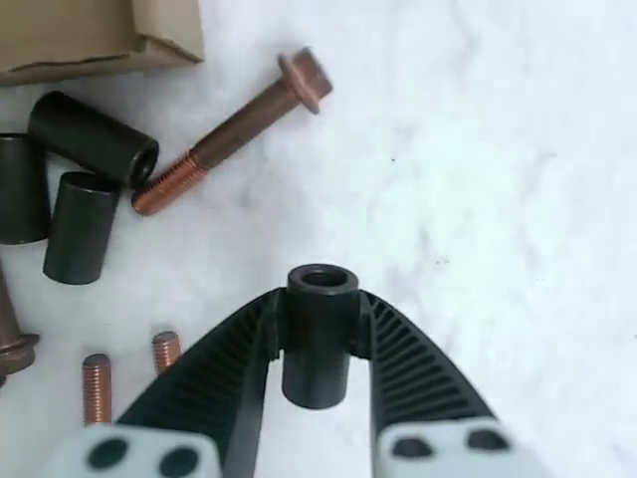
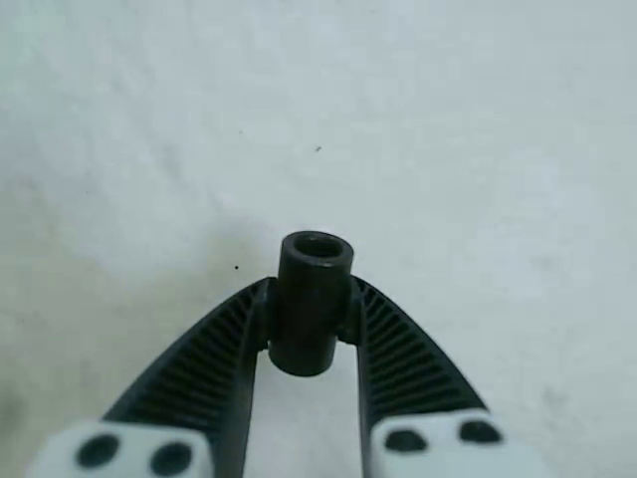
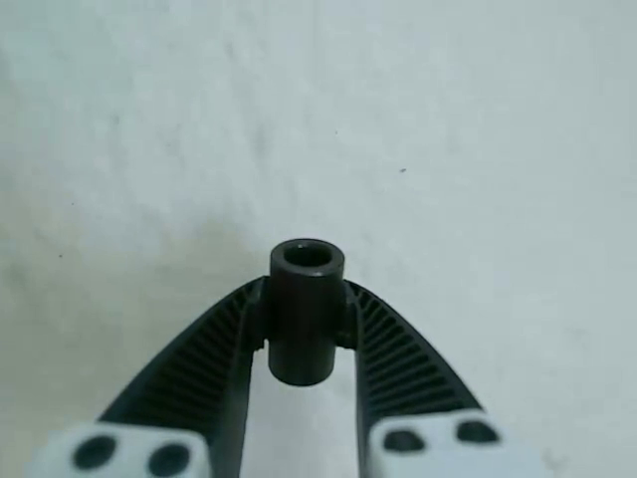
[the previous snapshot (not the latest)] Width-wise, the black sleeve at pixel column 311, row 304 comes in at twenty-three millimetres.
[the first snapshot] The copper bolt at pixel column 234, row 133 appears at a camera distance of one hundred thirty-six millimetres.
